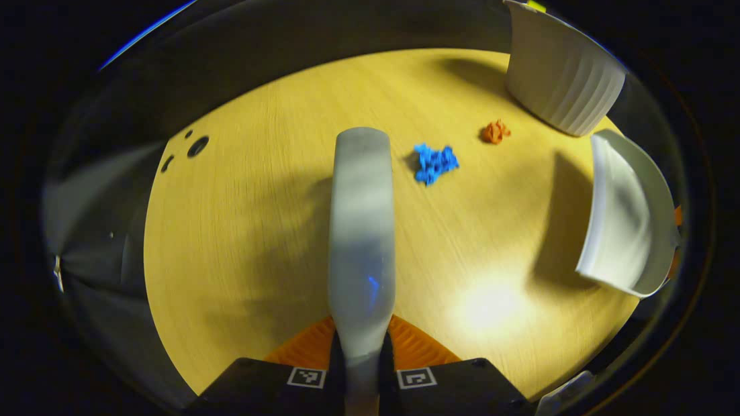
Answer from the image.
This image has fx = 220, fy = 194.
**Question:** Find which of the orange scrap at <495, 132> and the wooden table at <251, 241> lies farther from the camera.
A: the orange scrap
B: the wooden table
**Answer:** A

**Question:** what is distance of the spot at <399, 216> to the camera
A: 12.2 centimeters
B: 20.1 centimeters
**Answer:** B

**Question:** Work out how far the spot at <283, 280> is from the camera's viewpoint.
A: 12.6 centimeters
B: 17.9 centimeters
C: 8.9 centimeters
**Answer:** B

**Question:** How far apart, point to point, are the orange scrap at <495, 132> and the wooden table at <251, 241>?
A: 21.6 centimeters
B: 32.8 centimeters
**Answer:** B

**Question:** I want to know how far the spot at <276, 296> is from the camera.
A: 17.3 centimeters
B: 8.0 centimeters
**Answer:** A

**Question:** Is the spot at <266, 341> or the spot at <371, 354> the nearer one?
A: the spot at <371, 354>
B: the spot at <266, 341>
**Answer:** A

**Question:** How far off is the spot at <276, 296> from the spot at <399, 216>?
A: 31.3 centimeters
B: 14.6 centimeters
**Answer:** B

